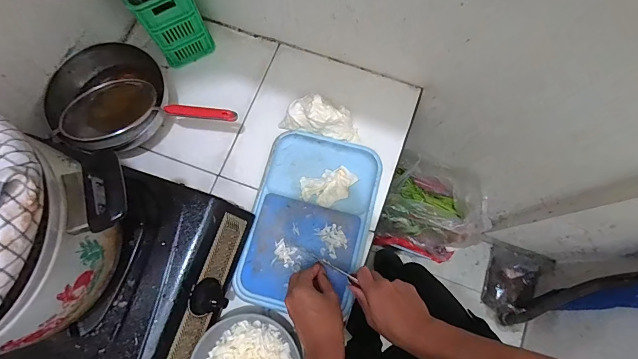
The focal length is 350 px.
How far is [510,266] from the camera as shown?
1.354m

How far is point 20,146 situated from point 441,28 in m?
0.533

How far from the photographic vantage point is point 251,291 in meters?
0.573

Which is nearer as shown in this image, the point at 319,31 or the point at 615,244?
the point at 319,31

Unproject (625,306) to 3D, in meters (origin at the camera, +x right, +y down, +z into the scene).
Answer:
(0.792, 0.328, 0.913)

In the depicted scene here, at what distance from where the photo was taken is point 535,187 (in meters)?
0.903

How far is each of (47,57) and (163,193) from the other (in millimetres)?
319

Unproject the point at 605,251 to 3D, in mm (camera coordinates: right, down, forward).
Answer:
(776, 193, 954)

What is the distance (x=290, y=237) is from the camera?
589mm

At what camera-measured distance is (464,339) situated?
1.432ft

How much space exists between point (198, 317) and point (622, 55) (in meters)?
0.691

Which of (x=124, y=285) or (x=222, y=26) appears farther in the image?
(x=222, y=26)

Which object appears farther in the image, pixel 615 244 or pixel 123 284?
pixel 615 244

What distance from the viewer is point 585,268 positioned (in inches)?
42.64

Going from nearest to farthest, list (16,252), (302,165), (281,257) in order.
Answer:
1. (16,252)
2. (281,257)
3. (302,165)

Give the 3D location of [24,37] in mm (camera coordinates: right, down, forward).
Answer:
(-454, -219, 544)

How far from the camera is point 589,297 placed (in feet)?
3.285

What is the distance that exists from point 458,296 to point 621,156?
2.802ft

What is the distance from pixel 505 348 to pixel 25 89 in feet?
2.532

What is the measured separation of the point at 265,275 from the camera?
0.581 meters

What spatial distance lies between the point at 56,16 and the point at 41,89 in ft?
0.408

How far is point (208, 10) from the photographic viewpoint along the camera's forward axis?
703 millimetres

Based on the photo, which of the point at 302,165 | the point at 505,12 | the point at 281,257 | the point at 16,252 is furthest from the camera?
the point at 302,165
